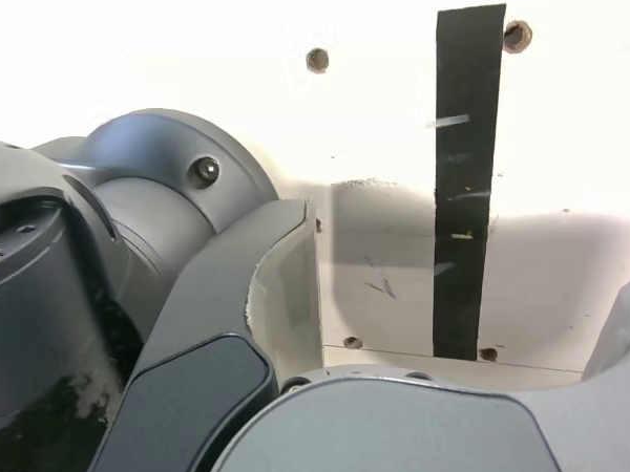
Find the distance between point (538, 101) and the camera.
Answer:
Somewhere near 13.8 centimeters.
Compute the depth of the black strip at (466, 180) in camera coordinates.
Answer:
It's 15.7 centimeters away.
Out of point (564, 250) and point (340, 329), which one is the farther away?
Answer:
That's point (340, 329).
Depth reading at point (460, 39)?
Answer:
About 13.5 centimeters from the camera.
